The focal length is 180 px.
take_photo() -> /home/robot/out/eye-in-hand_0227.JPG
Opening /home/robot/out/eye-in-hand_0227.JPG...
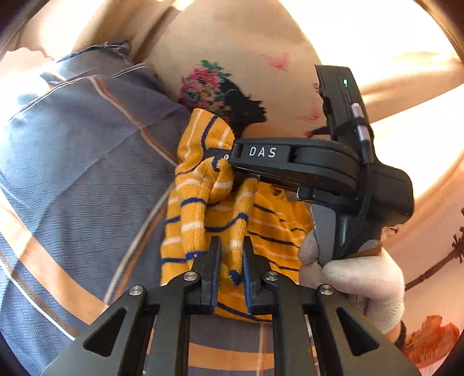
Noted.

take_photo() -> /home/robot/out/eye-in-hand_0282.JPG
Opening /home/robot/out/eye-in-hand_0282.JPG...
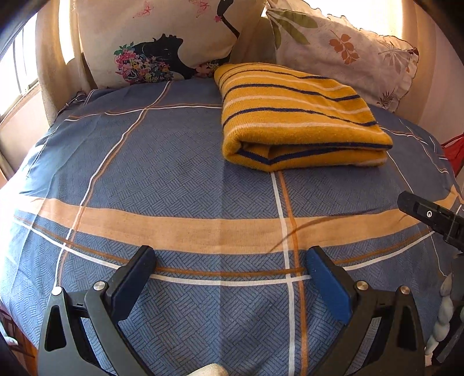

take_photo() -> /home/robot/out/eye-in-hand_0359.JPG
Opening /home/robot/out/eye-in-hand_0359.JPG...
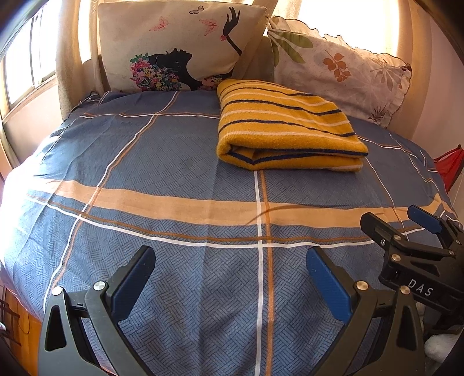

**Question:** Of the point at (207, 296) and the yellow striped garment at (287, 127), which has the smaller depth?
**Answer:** the point at (207, 296)

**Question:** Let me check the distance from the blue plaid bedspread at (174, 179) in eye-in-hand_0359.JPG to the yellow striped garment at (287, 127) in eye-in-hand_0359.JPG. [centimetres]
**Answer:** 13.7 cm

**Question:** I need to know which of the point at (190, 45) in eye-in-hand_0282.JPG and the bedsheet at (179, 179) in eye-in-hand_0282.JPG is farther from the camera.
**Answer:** the point at (190, 45) in eye-in-hand_0282.JPG

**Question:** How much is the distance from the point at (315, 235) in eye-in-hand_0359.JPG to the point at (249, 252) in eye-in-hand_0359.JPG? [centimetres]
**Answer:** 6.2 cm

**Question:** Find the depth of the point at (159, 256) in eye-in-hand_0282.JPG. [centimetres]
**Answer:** 10.3 cm

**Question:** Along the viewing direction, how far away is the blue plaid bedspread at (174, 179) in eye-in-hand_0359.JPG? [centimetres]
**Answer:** 17.8 cm

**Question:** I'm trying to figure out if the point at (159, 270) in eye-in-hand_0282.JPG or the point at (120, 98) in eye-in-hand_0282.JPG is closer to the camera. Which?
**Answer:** the point at (159, 270) in eye-in-hand_0282.JPG

